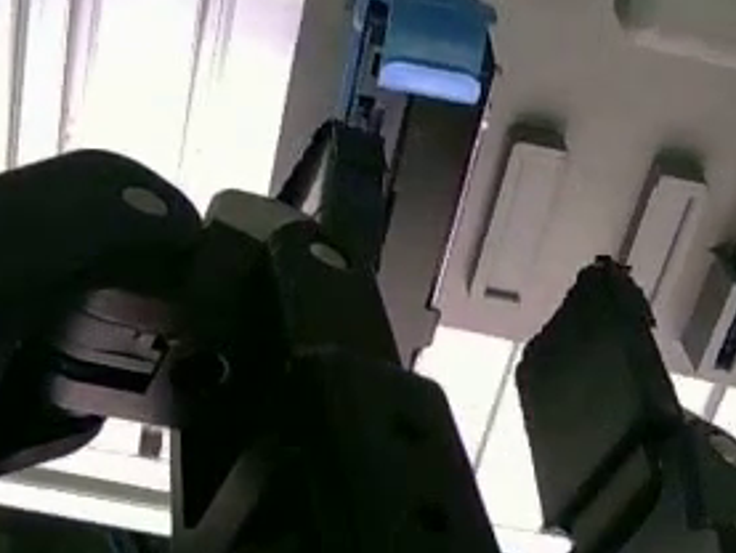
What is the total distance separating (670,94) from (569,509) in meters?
0.227

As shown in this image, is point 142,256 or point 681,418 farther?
point 681,418

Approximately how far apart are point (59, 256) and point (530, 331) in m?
0.284

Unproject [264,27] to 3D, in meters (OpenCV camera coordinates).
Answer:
(-0.032, -0.077, 0.332)

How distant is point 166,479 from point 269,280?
32.0cm

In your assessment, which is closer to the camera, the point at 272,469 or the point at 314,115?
the point at 272,469

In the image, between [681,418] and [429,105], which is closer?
[681,418]

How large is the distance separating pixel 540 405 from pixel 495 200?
195 millimetres

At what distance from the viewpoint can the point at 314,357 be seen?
94mm

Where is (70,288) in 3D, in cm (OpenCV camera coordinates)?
(-2.6, 0.1, 9.4)

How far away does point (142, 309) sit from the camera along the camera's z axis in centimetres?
10.2

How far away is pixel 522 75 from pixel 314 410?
0.830 feet

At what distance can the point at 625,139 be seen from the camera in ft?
1.093

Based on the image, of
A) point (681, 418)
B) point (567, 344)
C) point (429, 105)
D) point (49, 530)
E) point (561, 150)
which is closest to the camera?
point (681, 418)

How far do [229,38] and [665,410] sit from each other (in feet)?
0.795

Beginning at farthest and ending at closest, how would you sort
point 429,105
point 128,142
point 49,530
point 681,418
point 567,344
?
point 49,530 > point 128,142 > point 429,105 > point 567,344 > point 681,418

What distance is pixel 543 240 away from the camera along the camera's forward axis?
34.8cm

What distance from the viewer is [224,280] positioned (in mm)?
109

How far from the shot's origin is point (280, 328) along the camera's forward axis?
10.2 cm

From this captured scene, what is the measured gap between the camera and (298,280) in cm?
10.8

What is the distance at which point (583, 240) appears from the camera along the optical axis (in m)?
0.348

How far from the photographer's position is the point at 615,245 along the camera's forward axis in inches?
13.74

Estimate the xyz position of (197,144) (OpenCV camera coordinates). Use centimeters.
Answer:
(-5.5, -4.3, 35.0)
